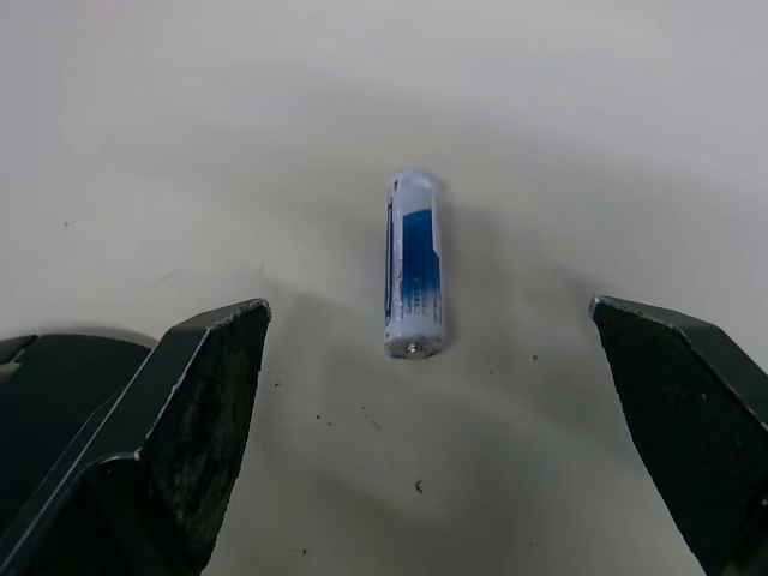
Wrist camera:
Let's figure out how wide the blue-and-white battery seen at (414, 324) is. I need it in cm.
~1.3 centimeters.
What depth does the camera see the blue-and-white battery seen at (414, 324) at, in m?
~0.103 meters.
